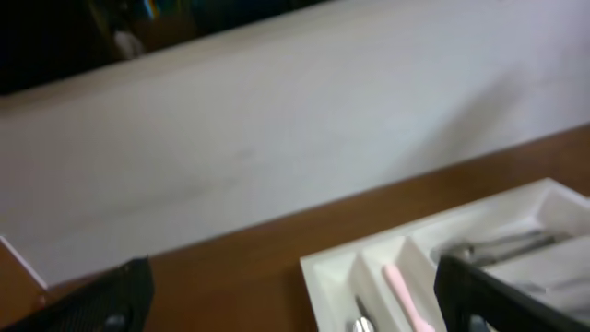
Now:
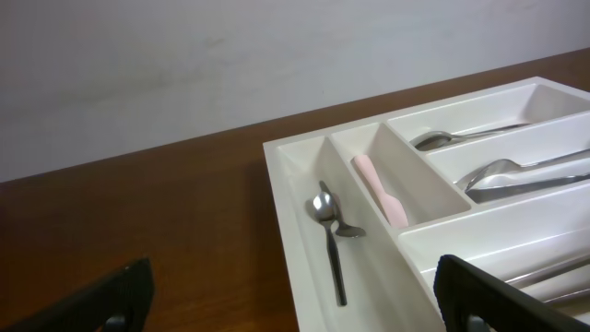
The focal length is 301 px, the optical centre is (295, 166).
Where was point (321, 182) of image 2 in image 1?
[357, 296]
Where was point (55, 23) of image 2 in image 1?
[110, 151]
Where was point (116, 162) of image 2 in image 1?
[161, 261]
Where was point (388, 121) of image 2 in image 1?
[413, 234]
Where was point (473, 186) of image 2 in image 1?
hidden
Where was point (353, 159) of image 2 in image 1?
[383, 268]
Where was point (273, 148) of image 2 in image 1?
[311, 267]
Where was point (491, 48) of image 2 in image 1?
[501, 131]
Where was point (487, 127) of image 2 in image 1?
[506, 230]
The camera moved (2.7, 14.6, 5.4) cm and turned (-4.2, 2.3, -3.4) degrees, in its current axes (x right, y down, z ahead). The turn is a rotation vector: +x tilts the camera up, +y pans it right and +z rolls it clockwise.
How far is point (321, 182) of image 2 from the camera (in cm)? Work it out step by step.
In image 1: (357, 296)
Lens distortion: small
With the camera's turn undone = (357, 296) rotated by (4.2, -2.3, 3.4) degrees = (336, 273)
Disparity in y = 273 - 182 = 91 px
Pixels from centre = 273 - 166 = 107 px
Depth = (focal length × move down - pixels from centre × move ahead) / disparity = (301 × 14.6 - 107 × 5.4) / 91 = (4394.6 - 577.8) / 91 = 3816.8 / 91 = 41.9 cm
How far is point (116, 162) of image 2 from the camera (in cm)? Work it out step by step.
In image 1: (161, 261)
Lens distortion: small
With the camera's turn undone = (161, 261) rotated by (4.2, -2.3, 3.4) degrees = (144, 230)
Disparity in y = 230 - 162 = 68 px
Pixels from centre = 230 - 166 = 64 px
Depth = (focal length × move down - pixels from centre × move ahead) / disparity = (301 × 14.6 - 64 × 5.4) / 68 = (4394.6 - 345.6) / 68 = 4049 / 68 = 59.5 cm
